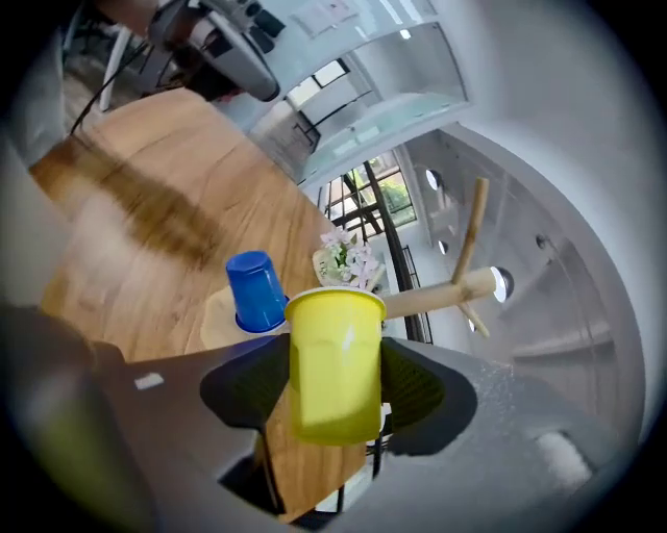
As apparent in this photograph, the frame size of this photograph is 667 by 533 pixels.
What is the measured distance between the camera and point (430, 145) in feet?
10.707

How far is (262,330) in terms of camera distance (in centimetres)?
16.0

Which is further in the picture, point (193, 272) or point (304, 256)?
point (304, 256)

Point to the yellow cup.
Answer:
(334,363)

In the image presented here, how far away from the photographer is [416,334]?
0.654m

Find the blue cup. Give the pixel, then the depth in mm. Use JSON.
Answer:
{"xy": [255, 293], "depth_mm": 147}

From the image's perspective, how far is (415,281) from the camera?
20.688 feet

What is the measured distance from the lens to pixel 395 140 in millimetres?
1348

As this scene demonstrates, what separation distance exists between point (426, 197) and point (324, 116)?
3.984 metres

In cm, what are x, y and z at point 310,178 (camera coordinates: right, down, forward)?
(-29.9, -103.6, 183.0)

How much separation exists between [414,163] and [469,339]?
604.3 cm

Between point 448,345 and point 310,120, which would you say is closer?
point 310,120

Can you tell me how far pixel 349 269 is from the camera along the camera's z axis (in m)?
0.384

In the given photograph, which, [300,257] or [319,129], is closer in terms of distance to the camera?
[300,257]

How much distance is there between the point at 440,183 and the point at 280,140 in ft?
11.367

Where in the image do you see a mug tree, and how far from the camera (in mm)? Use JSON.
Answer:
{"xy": [442, 295], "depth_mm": 105}

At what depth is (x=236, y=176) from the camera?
317mm

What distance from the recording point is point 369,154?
4.955 feet

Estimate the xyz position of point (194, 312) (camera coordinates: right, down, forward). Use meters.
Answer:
(-0.208, 0.078, 0.183)

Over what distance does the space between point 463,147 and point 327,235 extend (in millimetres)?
4386
